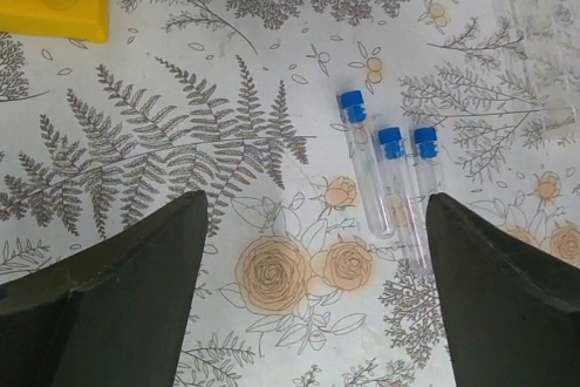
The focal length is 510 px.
Should the camera pan left to bring the floral-print table cover @ 14,141 to the centre of the shot?
[1] no
[2] yes
=> 2
Is the floral-print table cover @ 14,141 closer to the image's right edge than to its left edge?
[1] yes
[2] no
=> 2
